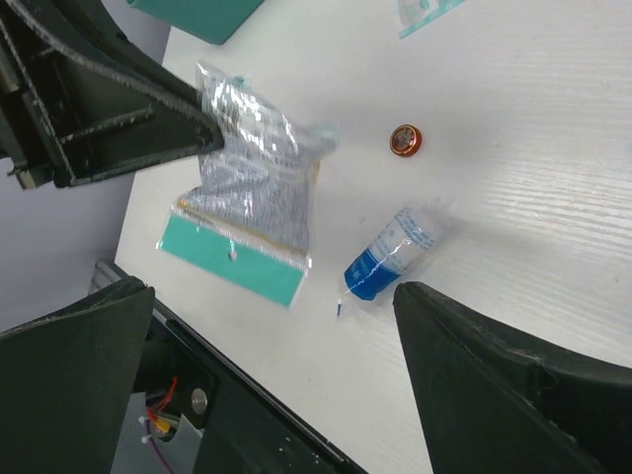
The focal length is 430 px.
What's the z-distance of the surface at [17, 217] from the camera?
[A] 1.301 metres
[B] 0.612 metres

B

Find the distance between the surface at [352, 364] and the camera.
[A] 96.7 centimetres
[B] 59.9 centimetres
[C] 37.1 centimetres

C

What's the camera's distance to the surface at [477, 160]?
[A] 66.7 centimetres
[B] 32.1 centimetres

B

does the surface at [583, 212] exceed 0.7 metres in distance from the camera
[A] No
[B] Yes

A

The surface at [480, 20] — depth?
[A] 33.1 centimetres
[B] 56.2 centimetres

A

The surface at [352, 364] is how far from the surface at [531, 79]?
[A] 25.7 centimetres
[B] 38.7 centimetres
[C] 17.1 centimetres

A

